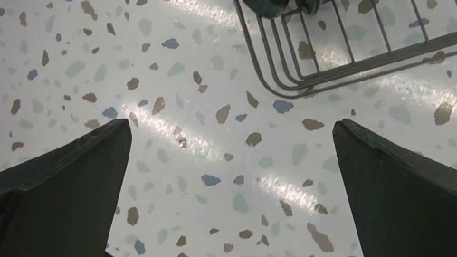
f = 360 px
Picture the gripper moving 10cm forward the way it points: would its fingertips end up past the rack near 440,5?
Answer:
no
Which sideways move, left or right, gets the gripper away from the rack near 440,5?
Answer:
left
